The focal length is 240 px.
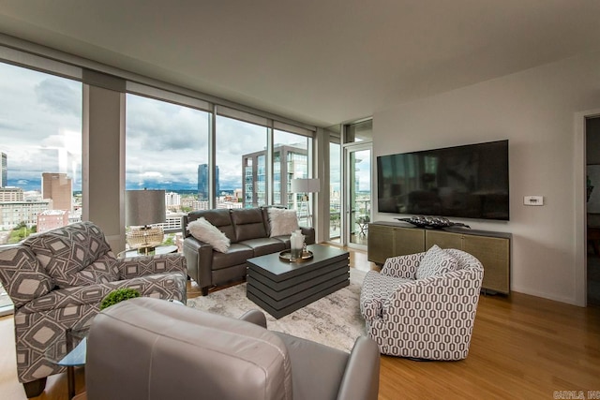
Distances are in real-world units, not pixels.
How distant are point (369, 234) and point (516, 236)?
5.80 feet

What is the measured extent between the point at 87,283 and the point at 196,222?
4.65ft

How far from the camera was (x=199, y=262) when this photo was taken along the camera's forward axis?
269 cm

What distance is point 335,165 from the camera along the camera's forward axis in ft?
18.2

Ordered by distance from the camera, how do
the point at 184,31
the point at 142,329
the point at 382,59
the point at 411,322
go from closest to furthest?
the point at 142,329
the point at 411,322
the point at 184,31
the point at 382,59

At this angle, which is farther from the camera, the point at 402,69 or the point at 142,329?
the point at 402,69

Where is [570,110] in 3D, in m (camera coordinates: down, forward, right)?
(-0.96, 2.58, 2.88)

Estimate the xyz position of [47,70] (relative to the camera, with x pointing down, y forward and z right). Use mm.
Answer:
(-1379, 2576, -2693)

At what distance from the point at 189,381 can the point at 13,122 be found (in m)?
3.61

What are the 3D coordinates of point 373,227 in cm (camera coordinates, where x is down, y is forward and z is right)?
(43, 381, 116)

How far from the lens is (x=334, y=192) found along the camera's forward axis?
219 inches

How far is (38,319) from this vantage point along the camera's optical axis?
1.36m

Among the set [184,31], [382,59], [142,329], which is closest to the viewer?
[142,329]

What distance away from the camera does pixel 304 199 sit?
5371 mm

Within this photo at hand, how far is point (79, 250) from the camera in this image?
5.56 feet

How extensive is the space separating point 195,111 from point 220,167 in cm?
94

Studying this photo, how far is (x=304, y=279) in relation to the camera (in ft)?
8.04

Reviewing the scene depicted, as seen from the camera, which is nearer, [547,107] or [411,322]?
[411,322]

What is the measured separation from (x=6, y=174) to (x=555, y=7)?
5.16 meters

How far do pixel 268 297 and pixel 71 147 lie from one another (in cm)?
285

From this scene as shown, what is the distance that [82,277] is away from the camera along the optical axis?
5.21 ft

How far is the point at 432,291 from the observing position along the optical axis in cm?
163

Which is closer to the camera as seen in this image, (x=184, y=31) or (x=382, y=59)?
(x=184, y=31)
